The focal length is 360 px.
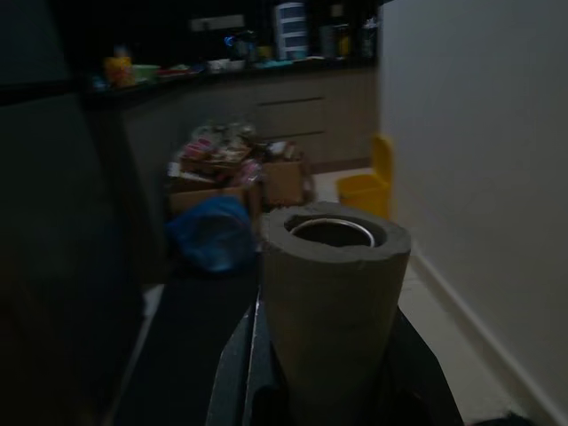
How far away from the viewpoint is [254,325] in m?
0.074

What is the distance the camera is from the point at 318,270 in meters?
0.059

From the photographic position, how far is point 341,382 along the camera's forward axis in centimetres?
6.6

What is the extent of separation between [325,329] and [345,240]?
0.022 m

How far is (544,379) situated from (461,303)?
0.991 feet

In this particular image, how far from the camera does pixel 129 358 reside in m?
0.997

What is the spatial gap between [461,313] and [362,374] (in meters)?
1.107

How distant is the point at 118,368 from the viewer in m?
0.935

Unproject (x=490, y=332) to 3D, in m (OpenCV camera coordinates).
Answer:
(0.522, 0.309, 0.906)

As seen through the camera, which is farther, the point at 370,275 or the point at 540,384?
the point at 540,384

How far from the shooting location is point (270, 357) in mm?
68

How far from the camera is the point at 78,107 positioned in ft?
2.983

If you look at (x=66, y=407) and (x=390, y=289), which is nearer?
(x=390, y=289)

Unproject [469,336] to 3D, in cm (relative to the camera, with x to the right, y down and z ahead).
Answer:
(50.7, 34.5, 97.7)

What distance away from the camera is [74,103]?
2.951 ft

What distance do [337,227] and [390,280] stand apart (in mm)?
19

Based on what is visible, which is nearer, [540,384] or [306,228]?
[306,228]

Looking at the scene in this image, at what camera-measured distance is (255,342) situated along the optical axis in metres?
0.070

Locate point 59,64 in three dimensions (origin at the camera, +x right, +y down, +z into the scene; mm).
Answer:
(-545, -355, 873)
